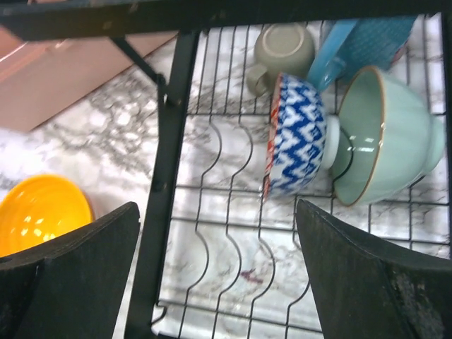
Query: Does the blue-patterned bowl near (x=301, y=147) lie within pixel columns 0 to width / 2?
Result: no
Query: Does the right side of the frame lie nearer to the blue-patterned bowl near (x=301, y=147) than the left side does?
Result: yes
